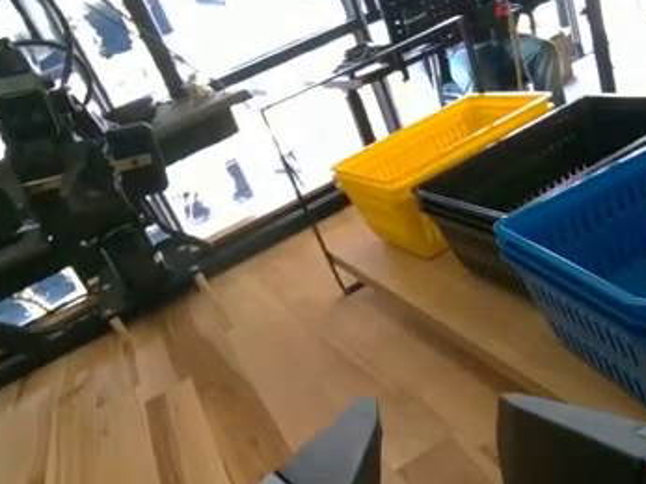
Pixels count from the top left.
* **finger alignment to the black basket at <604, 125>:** 142 millimetres right / 32 millimetres up.
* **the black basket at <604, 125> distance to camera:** 428 millimetres.
